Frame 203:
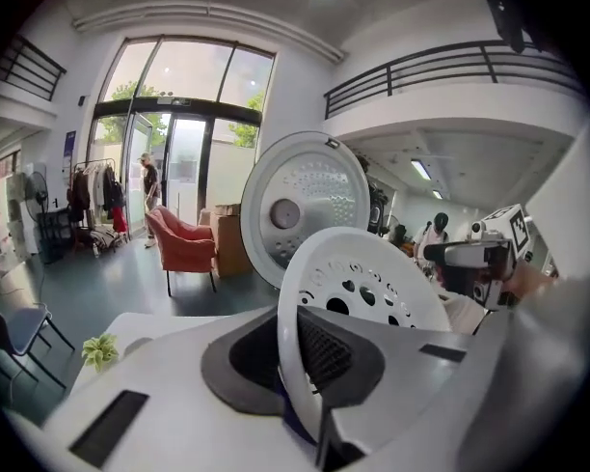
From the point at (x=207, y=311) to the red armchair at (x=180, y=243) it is 0.68 meters.
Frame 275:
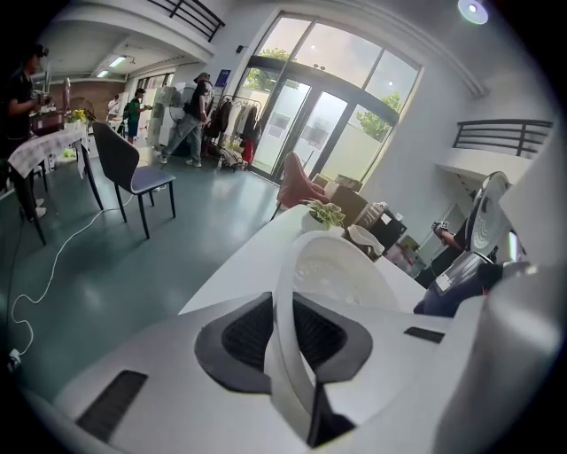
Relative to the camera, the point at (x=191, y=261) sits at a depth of 0.91 meters.
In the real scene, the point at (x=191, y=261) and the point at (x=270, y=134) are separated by 2.95 meters, point to point.
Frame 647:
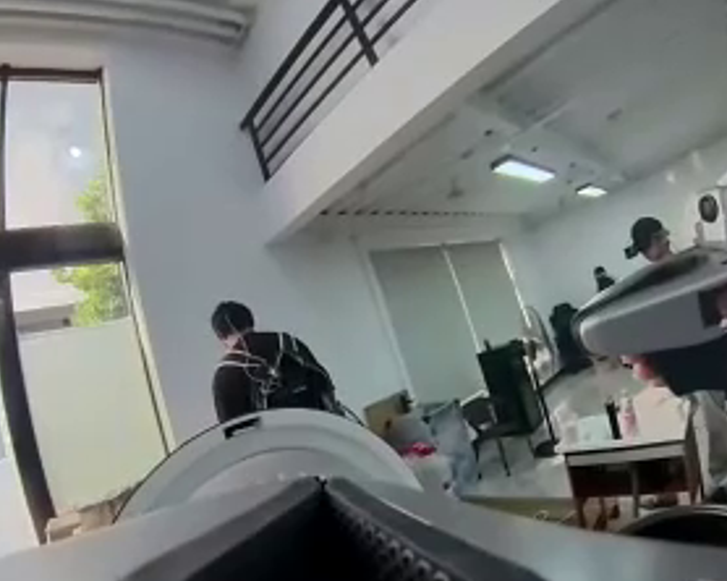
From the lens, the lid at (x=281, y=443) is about 0.26 meters away.
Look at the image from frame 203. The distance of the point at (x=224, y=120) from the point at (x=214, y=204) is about 1.65 meters.
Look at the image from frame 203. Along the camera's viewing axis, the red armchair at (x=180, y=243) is 1.11 meters out.
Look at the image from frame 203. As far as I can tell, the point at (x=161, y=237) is 1.01 meters from the camera.
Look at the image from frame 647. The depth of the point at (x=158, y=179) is 2.94 meters.
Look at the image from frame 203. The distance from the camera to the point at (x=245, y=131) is 2.41 meters.
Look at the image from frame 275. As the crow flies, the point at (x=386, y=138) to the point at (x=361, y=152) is 0.63 meters.
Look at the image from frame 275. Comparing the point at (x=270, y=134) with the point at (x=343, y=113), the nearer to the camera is the point at (x=343, y=113).
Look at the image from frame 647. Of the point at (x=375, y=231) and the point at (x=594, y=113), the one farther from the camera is the point at (x=375, y=231).
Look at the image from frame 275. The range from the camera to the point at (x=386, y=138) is 1.99 meters.
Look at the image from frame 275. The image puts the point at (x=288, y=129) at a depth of 2.50 meters.
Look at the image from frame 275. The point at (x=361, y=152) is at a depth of 2.32 meters.
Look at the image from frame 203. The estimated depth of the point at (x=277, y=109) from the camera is 2.30 meters.
